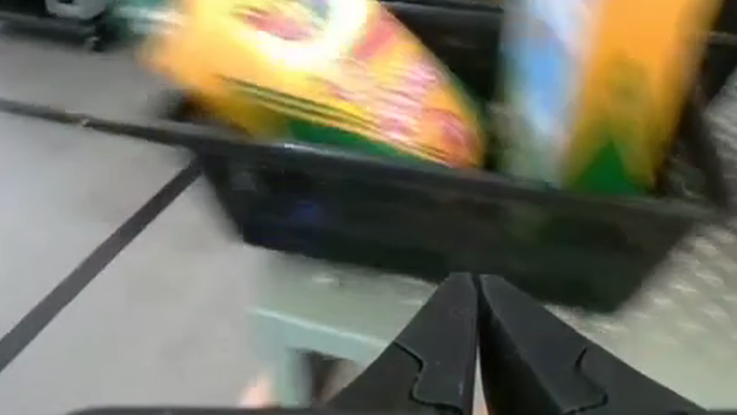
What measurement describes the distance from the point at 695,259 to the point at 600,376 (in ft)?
0.49

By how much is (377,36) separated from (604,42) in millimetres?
90

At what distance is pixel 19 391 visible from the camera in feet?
4.31

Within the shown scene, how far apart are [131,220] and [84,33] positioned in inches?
52.16

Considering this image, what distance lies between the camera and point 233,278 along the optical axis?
1536 mm

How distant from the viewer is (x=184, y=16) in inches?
6.45

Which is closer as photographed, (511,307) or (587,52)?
(511,307)

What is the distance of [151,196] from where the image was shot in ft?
5.99

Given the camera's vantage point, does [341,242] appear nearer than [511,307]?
No

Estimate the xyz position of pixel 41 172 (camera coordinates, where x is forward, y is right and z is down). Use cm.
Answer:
(196.1, -108.0, -11.7)

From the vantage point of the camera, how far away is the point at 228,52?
0.545ft

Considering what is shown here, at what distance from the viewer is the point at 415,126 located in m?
0.18

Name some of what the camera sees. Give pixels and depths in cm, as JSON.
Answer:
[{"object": "black basket", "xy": [439, 211], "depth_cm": 15.8}]

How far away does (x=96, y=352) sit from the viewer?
1.38 metres

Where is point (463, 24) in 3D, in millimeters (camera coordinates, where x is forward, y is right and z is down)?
(217, 38, -72)

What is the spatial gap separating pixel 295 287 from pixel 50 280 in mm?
1625

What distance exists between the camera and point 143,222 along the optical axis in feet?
5.71

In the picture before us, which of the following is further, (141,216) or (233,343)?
(141,216)
